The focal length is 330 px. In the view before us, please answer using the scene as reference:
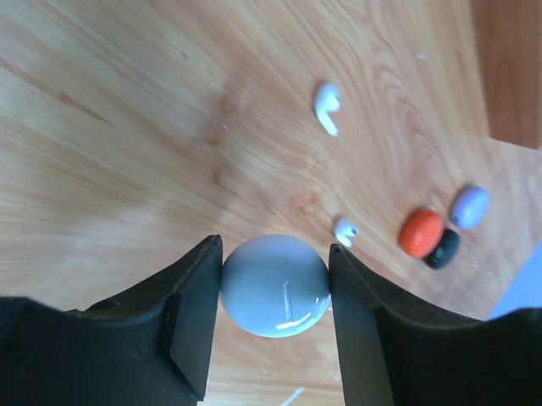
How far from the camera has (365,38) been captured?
198mm

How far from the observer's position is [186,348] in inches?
3.33

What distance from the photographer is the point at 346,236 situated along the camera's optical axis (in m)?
0.26

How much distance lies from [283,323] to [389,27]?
0.19 meters

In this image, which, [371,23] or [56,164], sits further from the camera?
[371,23]

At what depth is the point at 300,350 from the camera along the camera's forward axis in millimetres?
302

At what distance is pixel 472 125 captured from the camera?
320 mm

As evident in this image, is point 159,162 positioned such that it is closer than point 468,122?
Yes

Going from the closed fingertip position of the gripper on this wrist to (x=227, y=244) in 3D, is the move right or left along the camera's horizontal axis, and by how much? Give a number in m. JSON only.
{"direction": "left", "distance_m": 0.029}

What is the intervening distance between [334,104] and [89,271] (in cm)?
15.6

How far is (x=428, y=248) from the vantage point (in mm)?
324

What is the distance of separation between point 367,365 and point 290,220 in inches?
5.94

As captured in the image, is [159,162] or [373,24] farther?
[373,24]

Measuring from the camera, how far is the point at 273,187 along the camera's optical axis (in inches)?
8.00

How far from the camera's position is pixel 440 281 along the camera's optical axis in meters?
0.45

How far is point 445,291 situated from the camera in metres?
0.47

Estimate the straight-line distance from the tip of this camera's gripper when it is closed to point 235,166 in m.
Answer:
0.06

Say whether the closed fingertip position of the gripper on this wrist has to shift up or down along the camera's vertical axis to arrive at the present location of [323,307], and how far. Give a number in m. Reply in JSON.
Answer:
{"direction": "down", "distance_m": 0.025}

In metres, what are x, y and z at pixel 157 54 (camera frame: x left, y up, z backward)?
(0.049, 0.063, -0.137)

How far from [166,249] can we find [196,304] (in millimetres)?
92

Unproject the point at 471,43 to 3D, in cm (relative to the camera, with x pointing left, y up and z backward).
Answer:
(-15.7, 13.1, -26.3)

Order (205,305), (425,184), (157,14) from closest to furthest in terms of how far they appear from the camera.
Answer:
(205,305)
(157,14)
(425,184)

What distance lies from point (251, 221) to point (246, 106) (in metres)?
0.07

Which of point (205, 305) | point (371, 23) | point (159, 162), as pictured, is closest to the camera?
point (205, 305)

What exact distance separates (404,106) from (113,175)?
0.21 m

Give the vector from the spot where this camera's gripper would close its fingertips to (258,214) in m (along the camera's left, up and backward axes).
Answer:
(0.010, 0.013, -0.056)

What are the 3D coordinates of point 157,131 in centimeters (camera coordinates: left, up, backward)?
(5.4, 3.4, -15.0)
